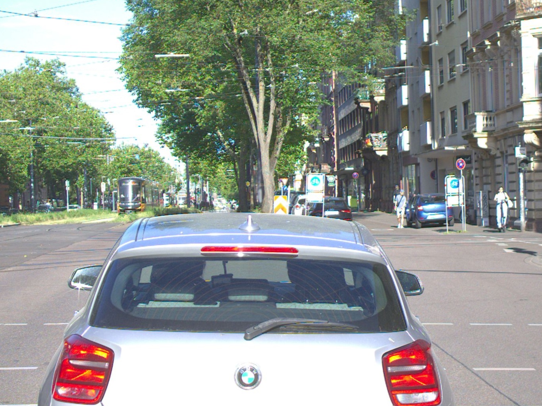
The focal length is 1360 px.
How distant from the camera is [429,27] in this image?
79.6 meters

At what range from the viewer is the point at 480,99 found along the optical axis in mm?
63785

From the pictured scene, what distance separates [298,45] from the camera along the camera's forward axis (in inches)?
2596

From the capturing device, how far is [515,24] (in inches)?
2171

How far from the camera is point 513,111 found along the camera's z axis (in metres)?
55.3

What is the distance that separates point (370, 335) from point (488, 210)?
2168 inches

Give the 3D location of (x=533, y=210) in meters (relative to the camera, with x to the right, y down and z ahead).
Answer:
(9.56, 0.28, 49.52)

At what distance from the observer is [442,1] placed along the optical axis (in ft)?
241

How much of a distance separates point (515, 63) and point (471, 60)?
390 inches

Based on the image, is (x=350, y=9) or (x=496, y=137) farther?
(x=350, y=9)

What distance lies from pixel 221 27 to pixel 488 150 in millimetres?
13264

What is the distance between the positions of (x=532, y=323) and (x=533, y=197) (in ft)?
122

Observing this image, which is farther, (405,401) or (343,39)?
(343,39)

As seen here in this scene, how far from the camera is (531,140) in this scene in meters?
51.6

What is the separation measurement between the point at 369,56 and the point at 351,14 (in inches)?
137

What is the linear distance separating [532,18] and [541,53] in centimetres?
126

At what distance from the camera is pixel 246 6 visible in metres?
63.3

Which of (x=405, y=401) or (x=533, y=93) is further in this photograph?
(x=533, y=93)

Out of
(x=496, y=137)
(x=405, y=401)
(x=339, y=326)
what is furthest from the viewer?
(x=496, y=137)

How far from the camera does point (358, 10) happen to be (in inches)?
2417

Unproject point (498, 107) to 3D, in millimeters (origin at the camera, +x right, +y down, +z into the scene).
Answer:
(9850, -4121, 59105)

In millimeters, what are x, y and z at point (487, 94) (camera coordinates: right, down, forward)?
(9762, -4852, 61313)

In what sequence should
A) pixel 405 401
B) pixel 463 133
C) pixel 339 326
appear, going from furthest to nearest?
1. pixel 463 133
2. pixel 339 326
3. pixel 405 401
